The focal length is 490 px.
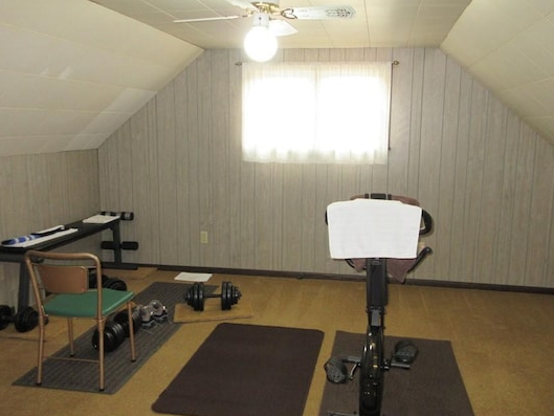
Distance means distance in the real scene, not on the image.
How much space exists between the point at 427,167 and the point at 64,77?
10.0 feet

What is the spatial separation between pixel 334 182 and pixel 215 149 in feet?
3.98

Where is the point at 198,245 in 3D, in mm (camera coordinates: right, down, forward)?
(-793, 381, 5003)

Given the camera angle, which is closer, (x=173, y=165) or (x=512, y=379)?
(x=512, y=379)

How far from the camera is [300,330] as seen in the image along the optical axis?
11.8 ft

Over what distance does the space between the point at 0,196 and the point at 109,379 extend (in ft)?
5.70

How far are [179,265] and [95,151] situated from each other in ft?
4.69

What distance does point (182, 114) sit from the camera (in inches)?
189

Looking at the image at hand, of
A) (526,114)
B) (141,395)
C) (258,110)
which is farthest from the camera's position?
(258,110)

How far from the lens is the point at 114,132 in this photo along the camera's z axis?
16.3 feet

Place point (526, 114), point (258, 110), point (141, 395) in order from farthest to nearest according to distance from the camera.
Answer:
1. point (258, 110)
2. point (526, 114)
3. point (141, 395)

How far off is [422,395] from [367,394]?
0.48m

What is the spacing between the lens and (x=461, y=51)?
3.74 meters

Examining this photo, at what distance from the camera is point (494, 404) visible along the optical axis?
2634mm

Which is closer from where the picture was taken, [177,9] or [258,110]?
[177,9]

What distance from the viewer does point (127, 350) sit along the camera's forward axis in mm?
3304

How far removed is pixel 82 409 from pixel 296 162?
2.73 m

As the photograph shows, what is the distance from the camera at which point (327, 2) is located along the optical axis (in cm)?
287

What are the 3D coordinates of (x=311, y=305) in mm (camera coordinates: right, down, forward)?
(292, 818, 4112)

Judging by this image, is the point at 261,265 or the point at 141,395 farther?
the point at 261,265

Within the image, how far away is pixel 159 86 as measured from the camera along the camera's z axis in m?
4.70

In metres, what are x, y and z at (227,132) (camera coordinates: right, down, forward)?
(-0.47, -0.73, 4.74)

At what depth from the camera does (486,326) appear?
366 cm
